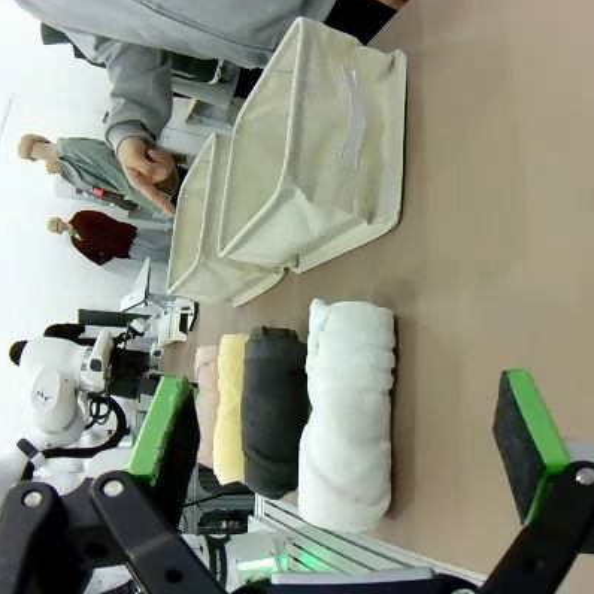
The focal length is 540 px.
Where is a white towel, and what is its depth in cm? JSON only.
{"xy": [348, 417], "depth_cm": 46.1}
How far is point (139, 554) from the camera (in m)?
0.07
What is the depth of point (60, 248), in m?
4.56
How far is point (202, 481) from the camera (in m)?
1.95
